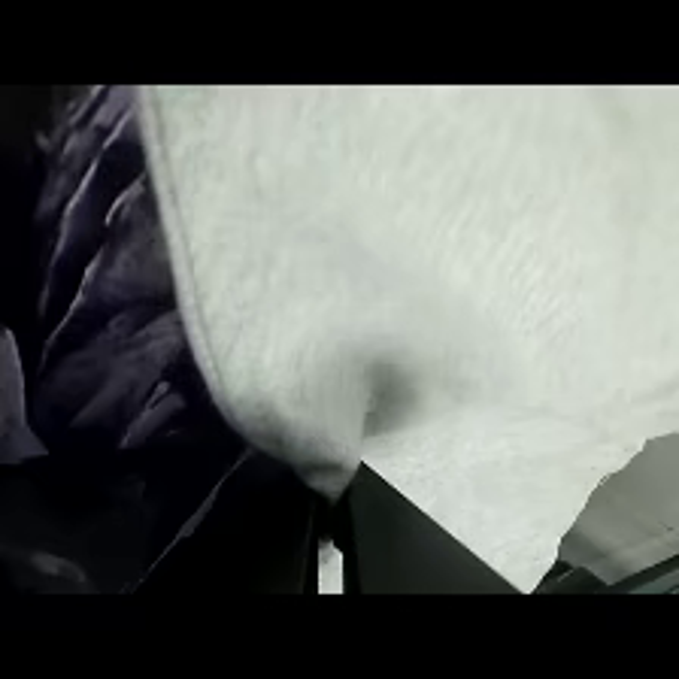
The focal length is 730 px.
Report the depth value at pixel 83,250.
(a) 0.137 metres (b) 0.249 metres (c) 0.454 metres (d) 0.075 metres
(a)
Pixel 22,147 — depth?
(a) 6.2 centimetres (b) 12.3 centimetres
(b)
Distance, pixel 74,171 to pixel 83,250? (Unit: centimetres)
1.5 centimetres
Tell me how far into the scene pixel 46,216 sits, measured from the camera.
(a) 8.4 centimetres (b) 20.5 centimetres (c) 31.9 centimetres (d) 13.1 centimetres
(d)
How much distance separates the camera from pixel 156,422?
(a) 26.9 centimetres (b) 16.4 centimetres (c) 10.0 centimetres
(b)
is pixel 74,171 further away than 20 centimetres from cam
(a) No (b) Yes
(a)
